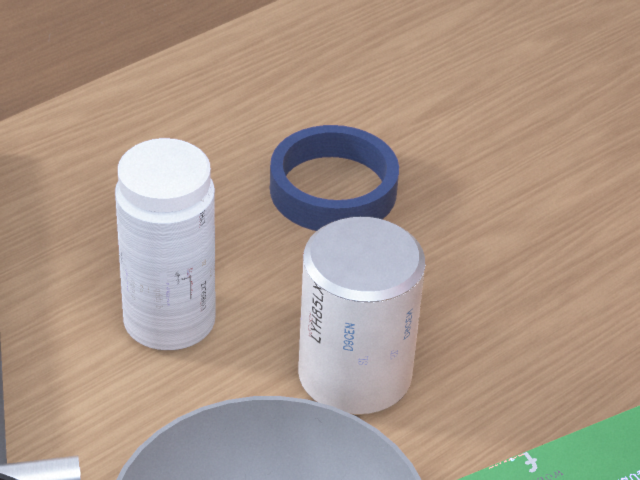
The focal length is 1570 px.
Input: Please tell me the depth of the can at pixel (360, 314) as seen from the camera. In cm, please. No need to be exact.
Output: 93
Input: Which sits closer to the camera, point (363, 460) or point (179, 134), in this frame?
Output: point (363, 460)
Input: How far back from the lens is the jar at pixel (166, 243), in cm? No need to be exact.
Output: 96
Input: For this image, is point (133, 171) less than 200 cm away from the camera? Return a boolean.
Output: True
